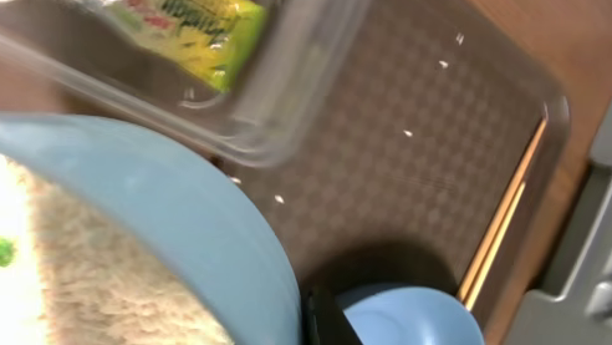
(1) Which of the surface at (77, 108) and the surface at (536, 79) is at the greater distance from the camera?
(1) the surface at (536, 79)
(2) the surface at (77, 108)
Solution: 1
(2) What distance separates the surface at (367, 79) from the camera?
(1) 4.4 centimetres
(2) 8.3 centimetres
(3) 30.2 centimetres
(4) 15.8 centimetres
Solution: 3
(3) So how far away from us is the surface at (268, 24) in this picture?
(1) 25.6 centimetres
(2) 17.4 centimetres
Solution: 1
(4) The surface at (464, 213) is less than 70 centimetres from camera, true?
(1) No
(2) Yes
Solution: 2
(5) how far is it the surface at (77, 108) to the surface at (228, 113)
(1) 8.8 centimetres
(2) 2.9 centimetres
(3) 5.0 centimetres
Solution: 1
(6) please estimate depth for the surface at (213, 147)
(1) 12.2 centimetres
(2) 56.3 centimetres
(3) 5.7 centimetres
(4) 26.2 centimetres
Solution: 4
